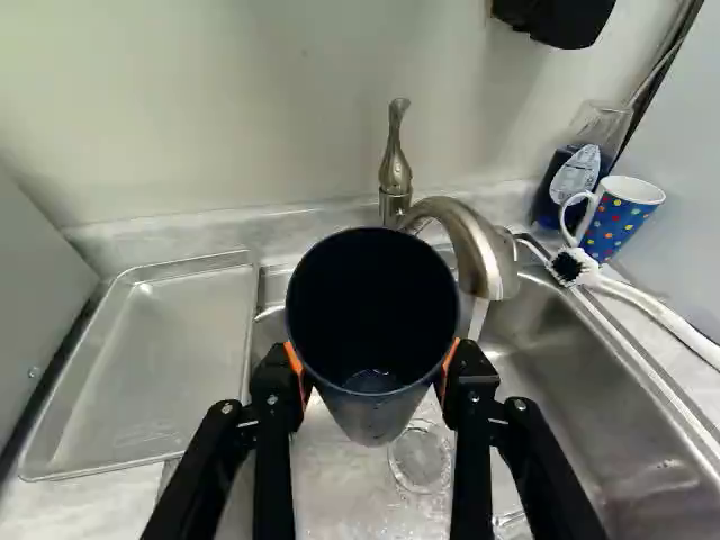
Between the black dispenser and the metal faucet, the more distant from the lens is the black dispenser.
